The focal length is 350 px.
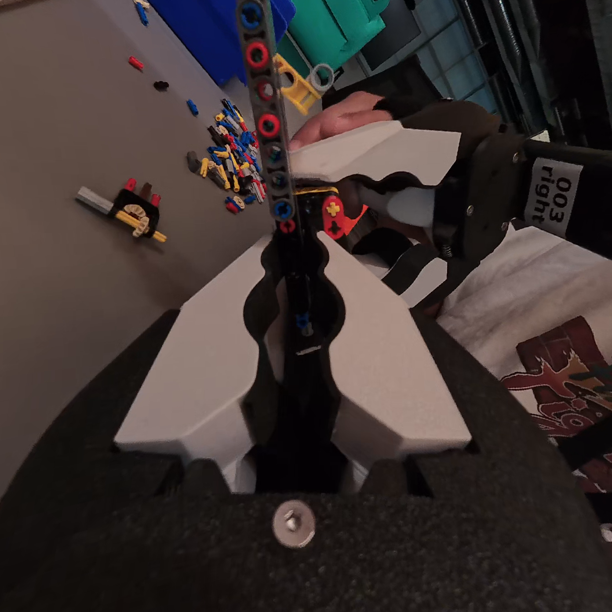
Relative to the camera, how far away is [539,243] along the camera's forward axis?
35.9 cm

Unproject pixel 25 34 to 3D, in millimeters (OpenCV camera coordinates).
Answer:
(-161, -156, 187)

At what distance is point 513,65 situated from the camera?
4.767 m

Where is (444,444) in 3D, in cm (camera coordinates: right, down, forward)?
(2.5, 2.5, 6.7)

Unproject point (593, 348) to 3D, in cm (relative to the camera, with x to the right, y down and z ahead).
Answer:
(19.7, 2.8, 25.1)

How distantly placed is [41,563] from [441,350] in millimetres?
81

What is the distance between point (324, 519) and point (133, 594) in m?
0.025

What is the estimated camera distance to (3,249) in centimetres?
13.6

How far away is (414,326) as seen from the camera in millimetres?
92

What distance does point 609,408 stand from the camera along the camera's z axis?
22.3 centimetres

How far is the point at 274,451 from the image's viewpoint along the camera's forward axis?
210mm

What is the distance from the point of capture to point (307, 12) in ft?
3.418

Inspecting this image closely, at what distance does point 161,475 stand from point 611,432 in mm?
255

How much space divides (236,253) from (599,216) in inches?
8.66

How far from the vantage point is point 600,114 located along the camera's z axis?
3935 millimetres

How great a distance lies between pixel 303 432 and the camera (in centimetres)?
22.2

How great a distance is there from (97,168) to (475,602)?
230mm
